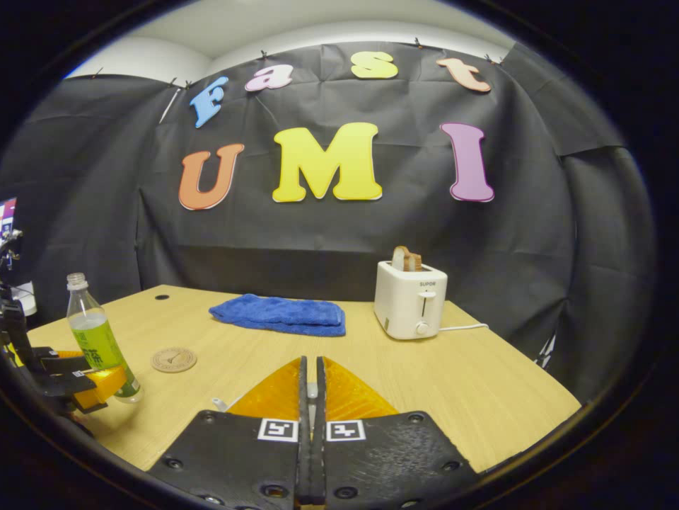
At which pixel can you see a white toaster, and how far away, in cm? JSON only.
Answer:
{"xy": [409, 308], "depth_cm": 44.5}

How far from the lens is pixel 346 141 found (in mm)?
660

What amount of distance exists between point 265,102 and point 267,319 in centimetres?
92.9

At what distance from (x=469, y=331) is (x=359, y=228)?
1.506ft

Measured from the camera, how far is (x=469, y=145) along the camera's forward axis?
1.789 ft

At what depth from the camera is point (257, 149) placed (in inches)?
28.05

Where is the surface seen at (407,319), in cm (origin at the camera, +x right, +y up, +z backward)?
(14.9, -15.5, -44.9)

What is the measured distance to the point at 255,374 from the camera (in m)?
0.311

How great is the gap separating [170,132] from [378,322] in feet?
4.395

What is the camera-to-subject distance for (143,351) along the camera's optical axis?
28.3 cm

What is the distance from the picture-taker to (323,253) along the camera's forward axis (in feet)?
2.302

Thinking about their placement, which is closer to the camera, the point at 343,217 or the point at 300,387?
the point at 300,387

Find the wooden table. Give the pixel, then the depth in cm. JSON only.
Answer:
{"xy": [462, 382], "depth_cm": 27.3}

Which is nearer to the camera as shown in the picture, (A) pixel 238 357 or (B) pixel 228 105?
(A) pixel 238 357

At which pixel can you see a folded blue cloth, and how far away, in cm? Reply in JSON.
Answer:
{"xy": [279, 315], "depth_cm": 53.5}

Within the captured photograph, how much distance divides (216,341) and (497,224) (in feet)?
2.811

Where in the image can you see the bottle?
(95, 333)

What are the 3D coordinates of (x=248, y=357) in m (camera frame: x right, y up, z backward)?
(-0.169, -0.222, -0.362)

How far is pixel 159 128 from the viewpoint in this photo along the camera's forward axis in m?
0.728

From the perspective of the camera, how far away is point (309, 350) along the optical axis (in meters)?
0.416

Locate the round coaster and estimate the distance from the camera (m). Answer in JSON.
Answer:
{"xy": [173, 359], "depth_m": 0.288}

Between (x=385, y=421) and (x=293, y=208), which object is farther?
(x=293, y=208)
